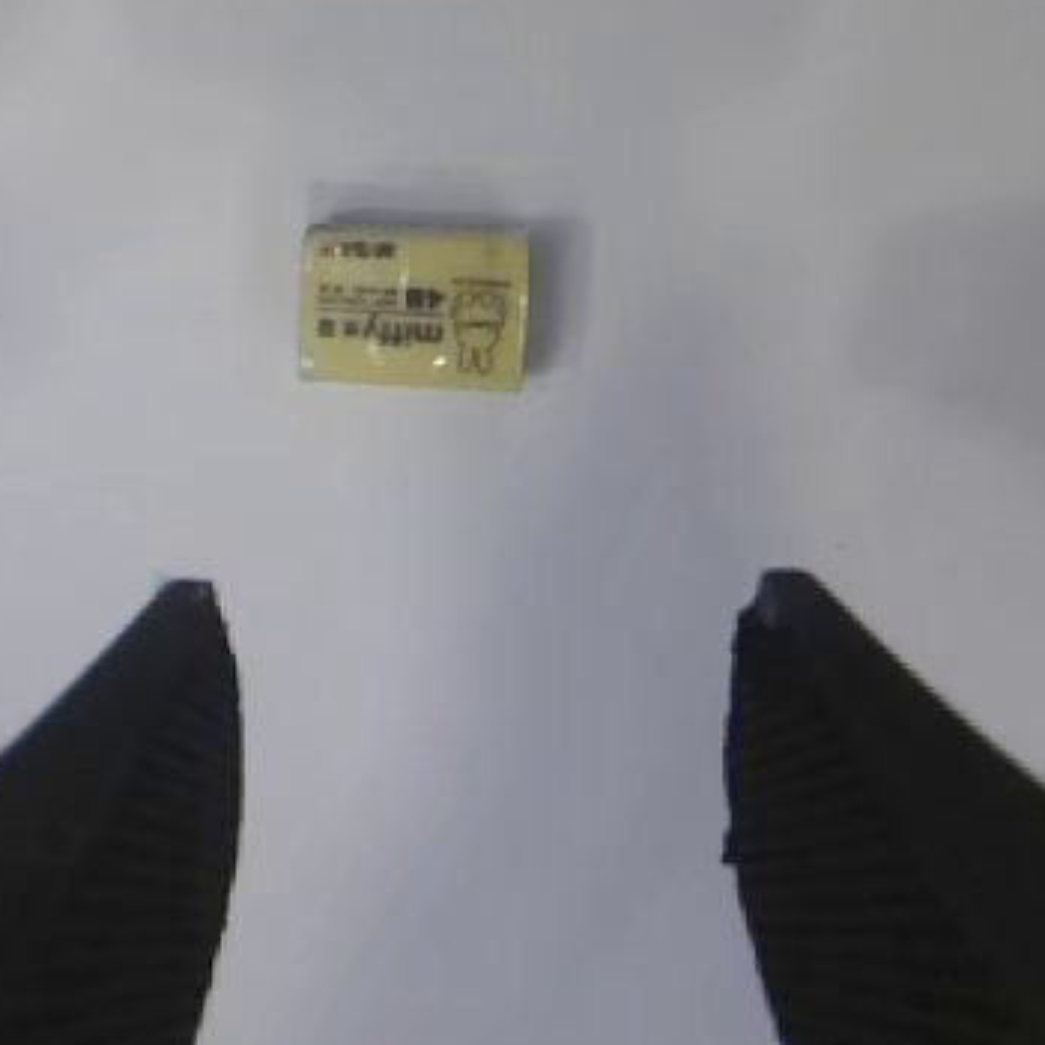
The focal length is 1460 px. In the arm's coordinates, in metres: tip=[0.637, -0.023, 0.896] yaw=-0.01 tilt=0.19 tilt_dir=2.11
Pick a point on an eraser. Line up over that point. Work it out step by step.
Eraser: at (416, 306)
Where the gripper would land: (523, 334)
Gap right in the image ≈ -0.015 m
Gap up in the image ≈ 0.004 m
Image right, in the arm's axes = (cos(yaw), sin(yaw)) = (cos(-0.01), sin(-0.01)) = (1.000, -0.010)
Image up, in the arm's axes = (-sin(yaw), cos(yaw)) = (0.010, 1.000)
Move = gap right · image right + gap up · image up = -0.015 · (1.000, -0.010) + 0.004 · (0.010, 1.000) = (-0.015, 0.004) m
Goal = tip + move = (0.637, -0.023) + (-0.015, 0.004) = (0.622, -0.019) m
Distance to move = √((-0.015)² + 0.004²) = 0.016 m
Lined up to begin with (within 0.02 m)? 0.016 < 0.02, so yes
